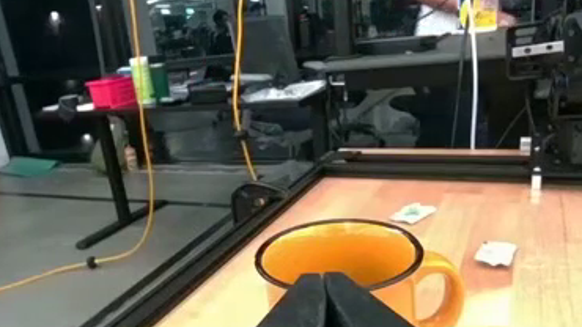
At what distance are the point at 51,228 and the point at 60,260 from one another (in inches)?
23.82

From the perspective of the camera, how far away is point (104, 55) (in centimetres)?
406.8

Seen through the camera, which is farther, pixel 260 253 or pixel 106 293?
pixel 106 293

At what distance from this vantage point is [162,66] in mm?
2479

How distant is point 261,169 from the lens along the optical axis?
349.6cm

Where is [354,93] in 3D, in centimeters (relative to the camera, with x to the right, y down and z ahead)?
(14.8, -16.1, 122.0)

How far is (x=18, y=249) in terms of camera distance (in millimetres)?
3042

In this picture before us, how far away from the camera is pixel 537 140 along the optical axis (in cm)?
79.7

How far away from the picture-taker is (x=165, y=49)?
160.07 inches

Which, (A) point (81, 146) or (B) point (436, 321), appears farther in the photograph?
(A) point (81, 146)

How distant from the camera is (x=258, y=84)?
2.612 meters

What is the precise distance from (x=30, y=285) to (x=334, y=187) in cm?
233.1

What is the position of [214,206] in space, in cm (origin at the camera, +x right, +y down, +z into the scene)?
(-51.9, 29.6, 341.5)

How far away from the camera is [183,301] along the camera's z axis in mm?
489

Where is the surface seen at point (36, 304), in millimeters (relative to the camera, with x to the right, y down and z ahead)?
(-1214, 670, 2324)

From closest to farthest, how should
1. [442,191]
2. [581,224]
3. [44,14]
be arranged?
[581,224] < [442,191] < [44,14]

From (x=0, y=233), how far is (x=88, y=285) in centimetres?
127.8

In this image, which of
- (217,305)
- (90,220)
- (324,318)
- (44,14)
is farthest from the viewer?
(44,14)

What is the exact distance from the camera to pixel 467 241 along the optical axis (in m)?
0.561

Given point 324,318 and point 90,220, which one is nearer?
point 324,318

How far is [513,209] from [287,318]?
619mm

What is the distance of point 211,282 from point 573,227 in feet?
1.329

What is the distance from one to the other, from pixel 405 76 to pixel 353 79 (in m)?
0.120
